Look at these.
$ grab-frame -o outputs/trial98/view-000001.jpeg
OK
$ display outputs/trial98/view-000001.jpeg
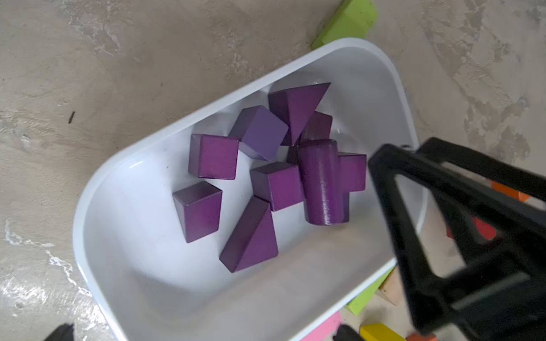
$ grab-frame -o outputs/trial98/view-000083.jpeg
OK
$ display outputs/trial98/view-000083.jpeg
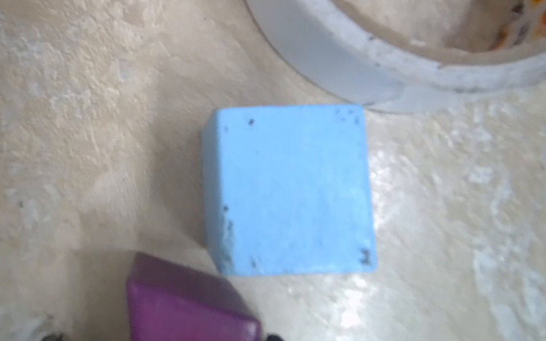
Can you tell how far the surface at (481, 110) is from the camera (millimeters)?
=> 117 mm.
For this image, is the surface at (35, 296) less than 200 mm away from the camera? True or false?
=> True.
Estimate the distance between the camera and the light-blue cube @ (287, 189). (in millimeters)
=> 79 mm.
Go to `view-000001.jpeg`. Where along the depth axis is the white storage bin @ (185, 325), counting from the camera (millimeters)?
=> 234 mm.
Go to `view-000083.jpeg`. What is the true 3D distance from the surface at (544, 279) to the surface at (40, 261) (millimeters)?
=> 126 mm.
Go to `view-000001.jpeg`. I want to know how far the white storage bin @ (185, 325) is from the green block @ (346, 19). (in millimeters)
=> 273 mm.
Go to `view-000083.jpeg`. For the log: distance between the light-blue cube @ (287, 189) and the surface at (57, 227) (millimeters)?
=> 57 mm.
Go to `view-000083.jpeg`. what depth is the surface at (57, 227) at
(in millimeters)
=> 87 mm.
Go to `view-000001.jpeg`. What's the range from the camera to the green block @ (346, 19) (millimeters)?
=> 275 mm.
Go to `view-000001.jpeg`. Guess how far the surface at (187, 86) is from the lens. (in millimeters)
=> 225 mm.
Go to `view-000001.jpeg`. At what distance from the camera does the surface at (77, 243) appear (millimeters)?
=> 140 mm.
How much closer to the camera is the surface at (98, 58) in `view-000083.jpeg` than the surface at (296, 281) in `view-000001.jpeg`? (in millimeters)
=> 163 mm.
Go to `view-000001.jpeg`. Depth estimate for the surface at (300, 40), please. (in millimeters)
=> 271 mm.
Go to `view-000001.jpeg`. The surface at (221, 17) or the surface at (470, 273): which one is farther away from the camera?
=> The surface at (221, 17).
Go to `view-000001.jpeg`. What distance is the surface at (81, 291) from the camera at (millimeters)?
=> 199 mm.
